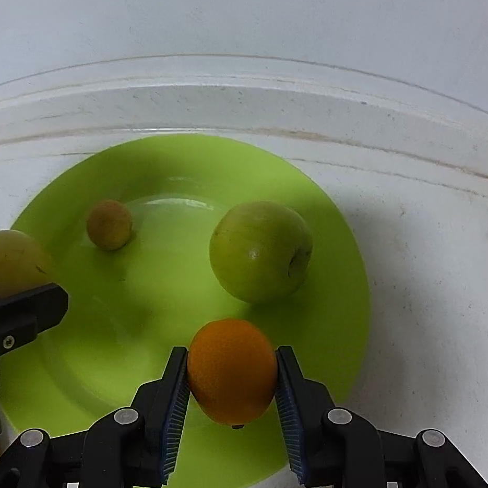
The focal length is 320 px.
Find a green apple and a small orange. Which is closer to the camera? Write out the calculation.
Green apple: at (263, 243), depth: about 13.8 cm
Small orange: at (231, 361), depth: about 9.7 cm
Depths: 9.7 < 13.8
Closer: small orange
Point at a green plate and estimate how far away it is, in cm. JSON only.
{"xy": [141, 300], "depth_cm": 17.1}
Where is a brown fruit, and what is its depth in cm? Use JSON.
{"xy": [109, 219], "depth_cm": 17.3}
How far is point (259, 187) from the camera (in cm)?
19.7
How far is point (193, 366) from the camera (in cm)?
10.1
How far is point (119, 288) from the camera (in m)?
0.174
